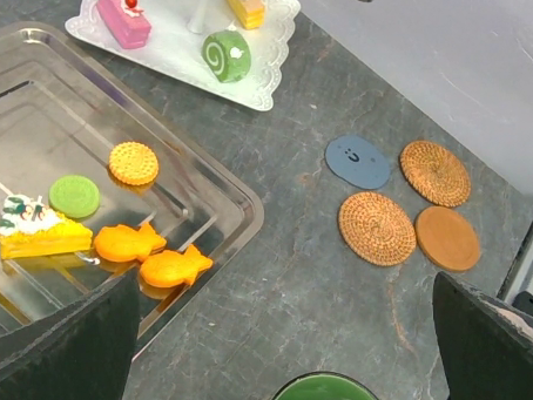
Question: Which way should I push the orange fish pastry at (126, 244) to get it closer to the green pastry at (225, 46): left or right, from the camera's view?
Answer: right

Question: If you number the objects in this photo along a horizontal line so that the blue-grey disc gets a larger number than the orange fish pastry at (126, 244), do you start counting from the left or right?
Answer: left

Question: Supposing the image were spun a quarter turn four times, would the green pastry at (225, 46) lie to the right or left of the blue-grey disc?
Answer: left

